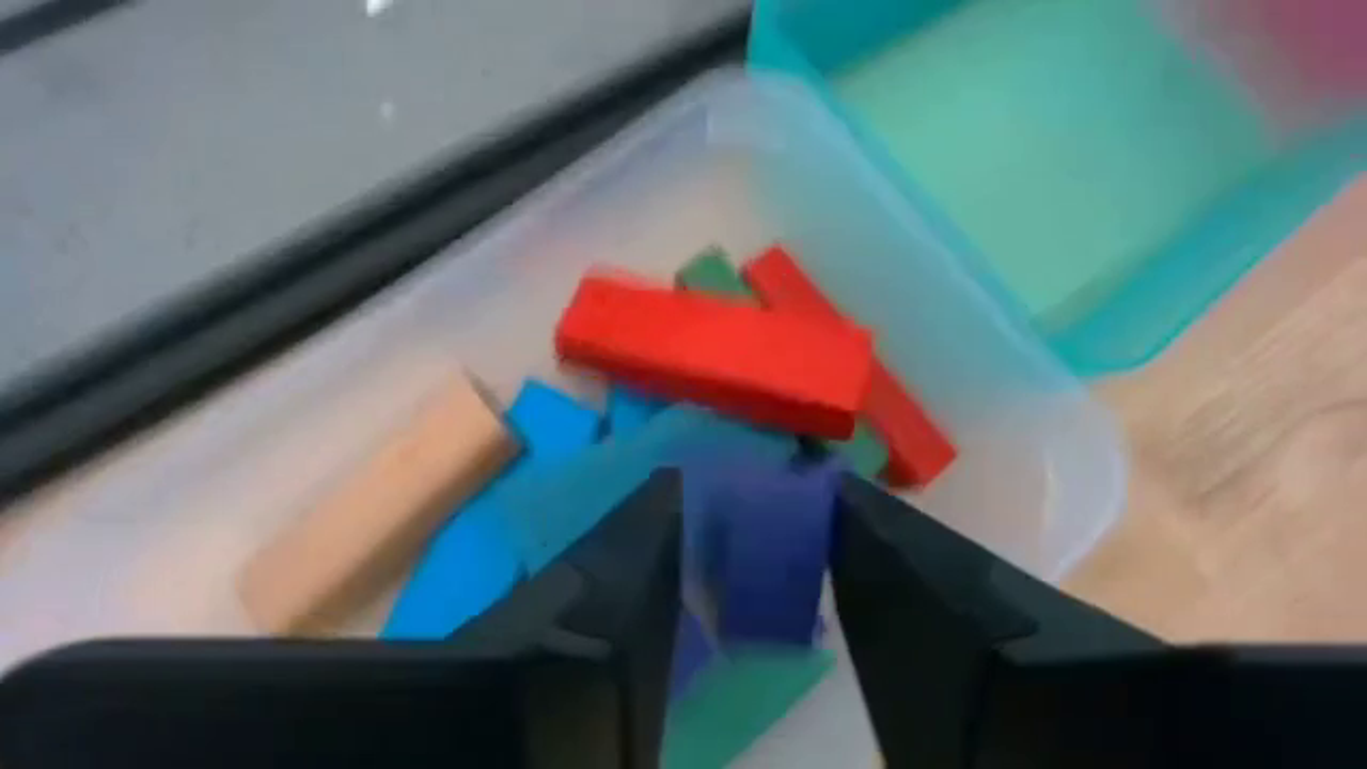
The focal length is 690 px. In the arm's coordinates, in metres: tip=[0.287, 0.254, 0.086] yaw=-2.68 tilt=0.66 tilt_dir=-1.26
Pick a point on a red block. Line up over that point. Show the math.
Red block: pixel (776, 366)
Spot straight below the gripper: (753, 512)
Error right in the picture ≈ 0.013 m
Error up in the picture ≈ 0.038 m
Picture right, in the arm's axes = (cos(yaw), sin(yaw)) = (cos(-2.68), sin(-2.68)) = (-0.895, -0.445)
Picture up, in the arm's axes = (-sin(yaw), cos(yaw)) = (0.445, -0.895)
Move = error right · picture right + error up · picture up = 0.013 · (-0.895, -0.445) + 0.038 · (0.445, -0.895) = (0.005, -0.040) m
Goal = tip + move = (0.287, 0.254) + (0.005, -0.040) = (0.292, 0.214) m
Length of the move = √(0.005² + (-0.040)²) = 0.040 m
Lined up before the move (within 0.02 m)? 0.040 ≥ 0.02, so no
